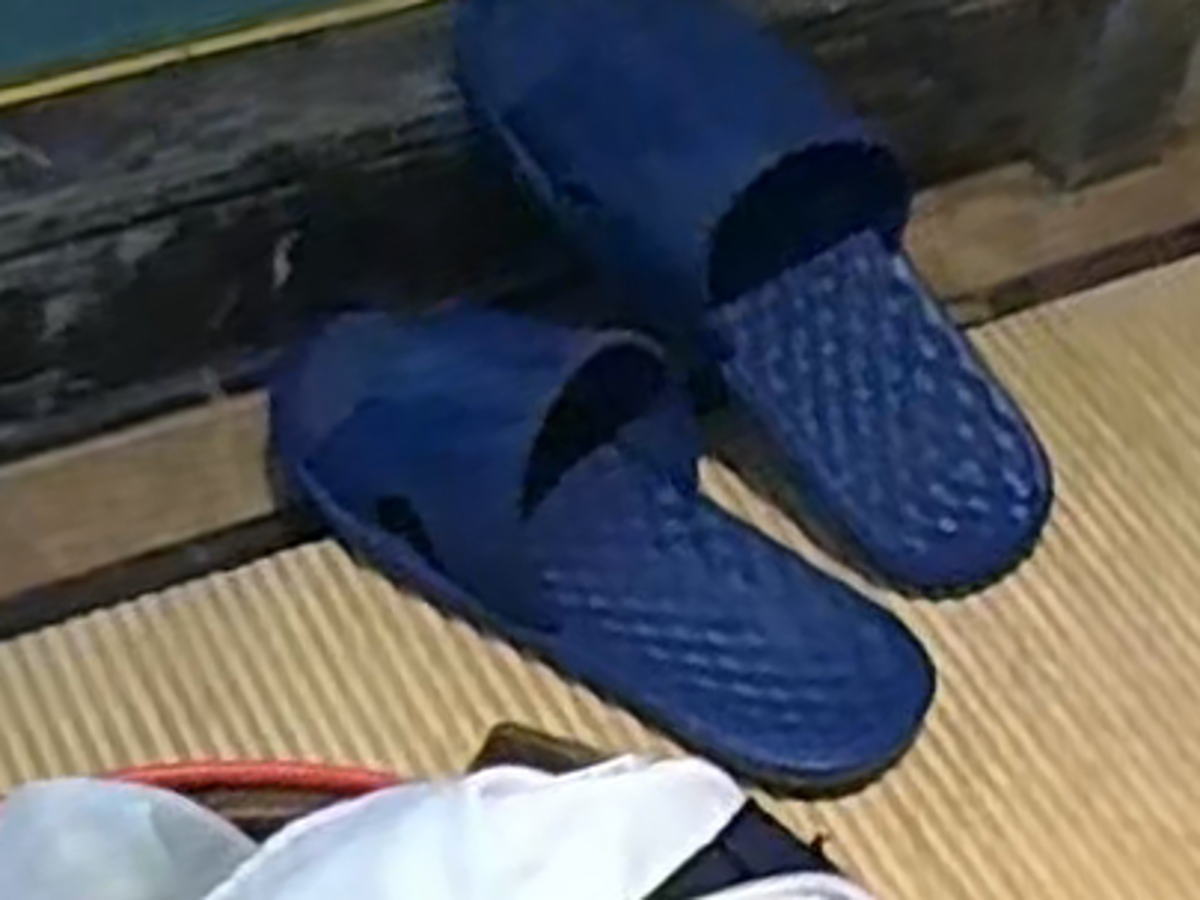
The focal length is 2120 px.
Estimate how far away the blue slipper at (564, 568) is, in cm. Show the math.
Edges: (298, 345), (932, 705)
Physical size across the view ≈ 25.1 cm
Size in pixels = sqrt((932 - 298)^2 + (705 - 345)^2) = 729 px
Depth = focal length * physical size / size in pixels = 2120 * 25.1 / 729 = 73.0 cm
